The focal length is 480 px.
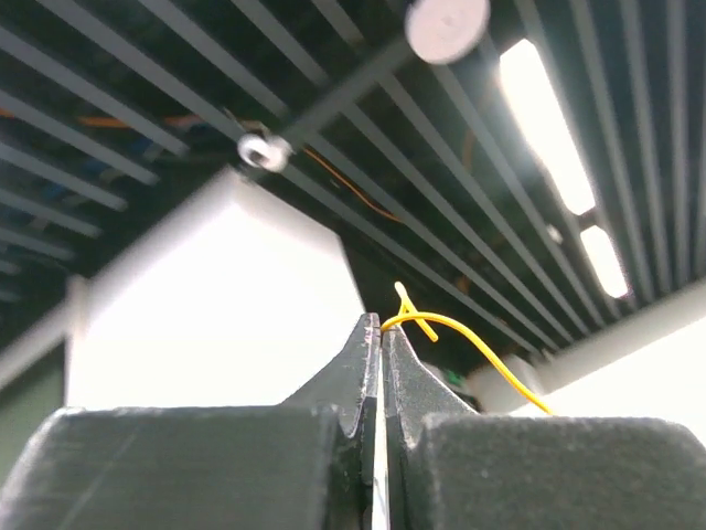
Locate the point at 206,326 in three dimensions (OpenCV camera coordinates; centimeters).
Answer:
(-37.8, 15.9, 126.2)

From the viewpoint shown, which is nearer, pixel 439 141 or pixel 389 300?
pixel 439 141

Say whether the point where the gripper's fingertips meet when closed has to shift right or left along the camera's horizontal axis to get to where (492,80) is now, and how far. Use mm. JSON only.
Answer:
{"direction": "right", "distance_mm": 469}

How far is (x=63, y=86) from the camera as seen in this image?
4.074 feet

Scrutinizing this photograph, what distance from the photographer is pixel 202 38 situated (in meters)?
1.163

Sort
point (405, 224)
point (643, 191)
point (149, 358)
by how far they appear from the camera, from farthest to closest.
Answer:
point (643, 191) → point (405, 224) → point (149, 358)

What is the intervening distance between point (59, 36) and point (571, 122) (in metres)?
1.703

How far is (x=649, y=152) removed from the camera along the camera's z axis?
83.62 inches

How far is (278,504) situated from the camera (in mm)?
31

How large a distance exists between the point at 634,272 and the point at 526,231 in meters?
1.186

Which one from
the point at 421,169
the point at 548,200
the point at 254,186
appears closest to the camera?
the point at 254,186

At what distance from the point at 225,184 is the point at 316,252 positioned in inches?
14.60

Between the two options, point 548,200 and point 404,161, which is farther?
point 548,200

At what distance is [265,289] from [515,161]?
1249mm

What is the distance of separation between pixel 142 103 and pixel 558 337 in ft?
10.473

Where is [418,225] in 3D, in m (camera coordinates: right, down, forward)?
(0.282, -0.167, 2.026)

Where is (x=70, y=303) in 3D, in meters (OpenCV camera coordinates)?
(-0.963, 0.130, 1.678)

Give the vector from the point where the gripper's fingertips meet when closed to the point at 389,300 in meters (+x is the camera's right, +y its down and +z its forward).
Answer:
(0.189, 0.169, 2.369)

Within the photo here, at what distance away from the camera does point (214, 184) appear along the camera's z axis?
1502 millimetres

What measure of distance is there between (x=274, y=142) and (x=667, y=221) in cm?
247.8

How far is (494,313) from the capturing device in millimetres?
2960

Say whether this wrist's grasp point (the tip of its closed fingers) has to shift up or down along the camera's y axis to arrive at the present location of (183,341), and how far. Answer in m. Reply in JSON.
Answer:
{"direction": "down", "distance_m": 0.184}

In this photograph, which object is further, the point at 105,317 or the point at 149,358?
the point at 105,317

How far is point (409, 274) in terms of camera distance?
239.0cm

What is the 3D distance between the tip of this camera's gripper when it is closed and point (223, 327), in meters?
1.133

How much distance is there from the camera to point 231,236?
1.352 m

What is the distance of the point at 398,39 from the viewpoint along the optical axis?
4.150 feet
